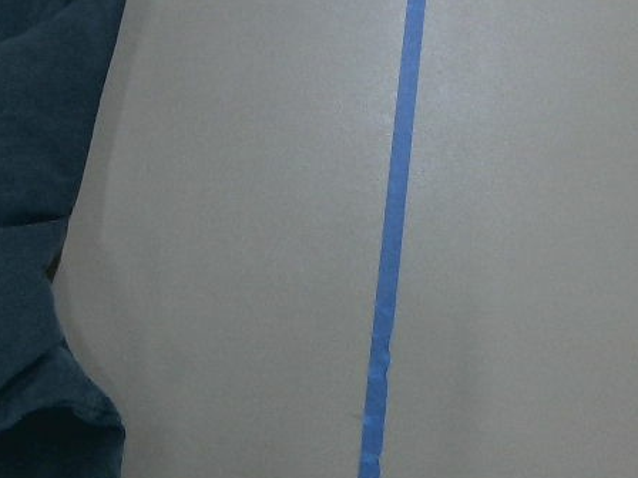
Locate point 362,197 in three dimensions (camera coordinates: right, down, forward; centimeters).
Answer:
(2.2, -2.2, 33.7)

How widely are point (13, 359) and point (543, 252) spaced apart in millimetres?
256

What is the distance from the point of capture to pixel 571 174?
1.138 ft

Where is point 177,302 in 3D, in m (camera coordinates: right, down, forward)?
(-0.069, 0.031, 0.319)

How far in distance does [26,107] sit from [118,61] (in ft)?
0.177

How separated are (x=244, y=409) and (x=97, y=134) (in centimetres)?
15.9

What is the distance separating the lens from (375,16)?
1.191 feet

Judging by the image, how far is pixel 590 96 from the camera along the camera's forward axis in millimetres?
358

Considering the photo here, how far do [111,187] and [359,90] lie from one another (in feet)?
0.458

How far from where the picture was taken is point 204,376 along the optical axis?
1.022 feet

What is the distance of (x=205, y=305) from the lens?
320mm

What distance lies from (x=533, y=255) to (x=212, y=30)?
0.206m

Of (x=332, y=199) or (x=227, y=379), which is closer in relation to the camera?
(x=227, y=379)

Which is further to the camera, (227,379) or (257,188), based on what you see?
(257,188)

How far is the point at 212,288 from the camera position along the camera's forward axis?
0.322m

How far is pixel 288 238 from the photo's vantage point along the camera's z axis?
330mm

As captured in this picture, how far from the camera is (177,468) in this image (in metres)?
0.302

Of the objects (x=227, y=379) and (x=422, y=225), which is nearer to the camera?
(x=227, y=379)

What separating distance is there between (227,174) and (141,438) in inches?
5.30

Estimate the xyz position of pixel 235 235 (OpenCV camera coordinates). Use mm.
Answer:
(-42, -2, 329)

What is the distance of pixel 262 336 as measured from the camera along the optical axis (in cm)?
31.7
